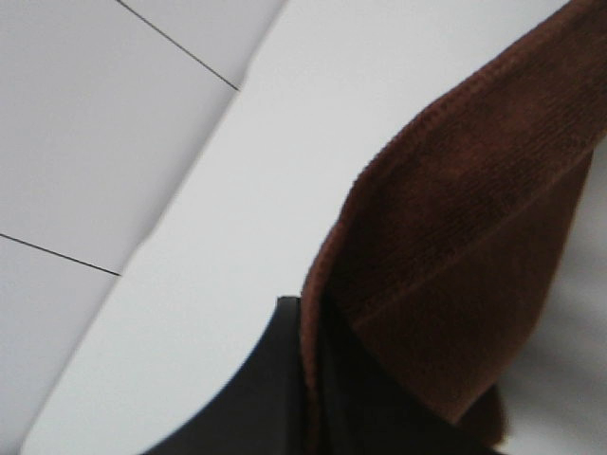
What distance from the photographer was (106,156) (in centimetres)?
60.8

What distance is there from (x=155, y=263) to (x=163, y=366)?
0.164 metres

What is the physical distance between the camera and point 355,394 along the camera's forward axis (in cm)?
7.4

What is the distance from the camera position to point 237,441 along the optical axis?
6.2cm

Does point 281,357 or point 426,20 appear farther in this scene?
point 426,20

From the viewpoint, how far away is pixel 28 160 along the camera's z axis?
56.5cm

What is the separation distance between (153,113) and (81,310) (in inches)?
11.94

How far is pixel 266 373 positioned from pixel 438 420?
0.029 m

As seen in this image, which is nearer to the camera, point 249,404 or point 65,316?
point 249,404

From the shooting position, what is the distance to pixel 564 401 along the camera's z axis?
0.276 m

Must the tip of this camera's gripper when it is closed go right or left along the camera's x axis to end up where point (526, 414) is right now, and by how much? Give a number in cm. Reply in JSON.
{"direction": "right", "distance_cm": 13.6}

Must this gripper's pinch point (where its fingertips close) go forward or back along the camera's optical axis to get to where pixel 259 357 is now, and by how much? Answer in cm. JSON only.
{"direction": "back", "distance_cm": 3.4}

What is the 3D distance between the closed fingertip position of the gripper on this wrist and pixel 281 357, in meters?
0.035

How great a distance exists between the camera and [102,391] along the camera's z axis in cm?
60.0

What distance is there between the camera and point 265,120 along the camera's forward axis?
2.007 feet

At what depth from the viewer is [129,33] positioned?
56.6 cm

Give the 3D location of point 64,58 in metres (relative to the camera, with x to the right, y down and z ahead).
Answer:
(-0.273, -0.171, 0.542)

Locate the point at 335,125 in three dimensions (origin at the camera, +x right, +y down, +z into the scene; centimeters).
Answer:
(3.6, -8.8, 50.6)

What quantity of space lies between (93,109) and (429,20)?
40.4 centimetres

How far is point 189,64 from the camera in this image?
24.29 inches

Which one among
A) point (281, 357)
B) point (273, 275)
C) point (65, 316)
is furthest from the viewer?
point (65, 316)

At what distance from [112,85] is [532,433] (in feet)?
1.815

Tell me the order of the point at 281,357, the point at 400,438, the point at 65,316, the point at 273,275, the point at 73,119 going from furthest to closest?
the point at 65,316
the point at 73,119
the point at 273,275
the point at 281,357
the point at 400,438

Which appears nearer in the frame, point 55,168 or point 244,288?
point 244,288

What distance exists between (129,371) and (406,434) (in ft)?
1.929

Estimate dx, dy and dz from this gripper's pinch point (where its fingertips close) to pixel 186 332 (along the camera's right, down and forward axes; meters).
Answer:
(-0.131, 0.110, 0.411)

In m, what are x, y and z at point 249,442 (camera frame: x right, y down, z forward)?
(-0.007, 0.031, 0.061)
